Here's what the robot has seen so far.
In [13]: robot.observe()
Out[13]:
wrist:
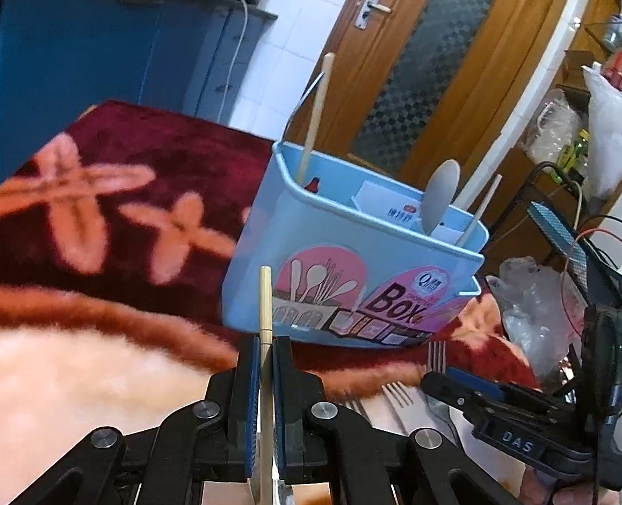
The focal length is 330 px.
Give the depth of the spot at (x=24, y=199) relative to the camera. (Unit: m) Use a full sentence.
The spot at (x=24, y=199) lies at roughly 0.182m from the camera.
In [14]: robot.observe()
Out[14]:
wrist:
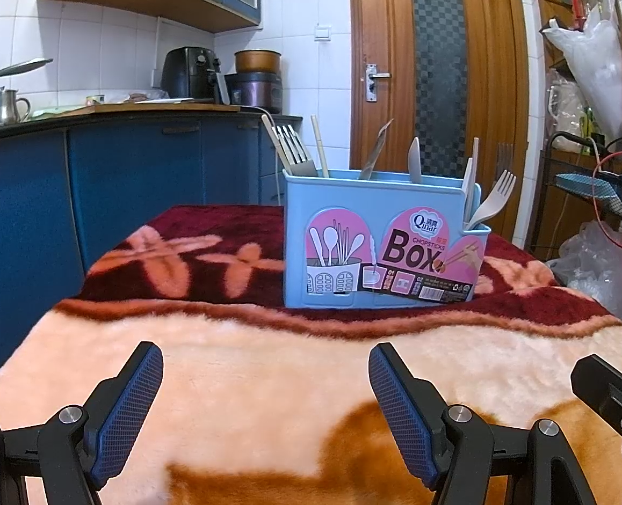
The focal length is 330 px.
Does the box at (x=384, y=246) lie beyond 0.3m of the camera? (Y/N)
N.
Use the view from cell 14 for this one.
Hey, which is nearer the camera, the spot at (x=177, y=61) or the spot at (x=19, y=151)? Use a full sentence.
Between the spot at (x=177, y=61) and the spot at (x=19, y=151), the one more in the foreground is the spot at (x=19, y=151).
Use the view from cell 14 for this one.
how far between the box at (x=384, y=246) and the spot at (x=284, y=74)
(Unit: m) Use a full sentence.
The Euclidean distance from the box at (x=384, y=246) to the spot at (x=284, y=74) measures 1.578m.
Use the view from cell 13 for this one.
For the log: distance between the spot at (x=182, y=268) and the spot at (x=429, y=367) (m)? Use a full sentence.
A string stretched from the spot at (x=182, y=268) to the spot at (x=429, y=367) would measure 0.203m.
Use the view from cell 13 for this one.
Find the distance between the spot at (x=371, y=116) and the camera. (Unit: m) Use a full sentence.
The spot at (x=371, y=116) is at a depth of 1.349m.
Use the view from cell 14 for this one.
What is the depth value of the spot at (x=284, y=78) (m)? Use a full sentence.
As far as I can tell, the spot at (x=284, y=78) is 1.543m from the camera.
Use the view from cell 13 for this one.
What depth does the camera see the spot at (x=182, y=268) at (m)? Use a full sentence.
Along the camera's viewing axis, the spot at (x=182, y=268) is 0.220m out.
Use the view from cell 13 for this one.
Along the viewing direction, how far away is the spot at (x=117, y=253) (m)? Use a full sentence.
Relative to the camera, the spot at (x=117, y=253) sits at a depth of 0.203m.
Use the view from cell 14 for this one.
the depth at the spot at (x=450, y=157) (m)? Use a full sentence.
The z-distance from the camera to the spot at (x=450, y=157) is 1.392m.
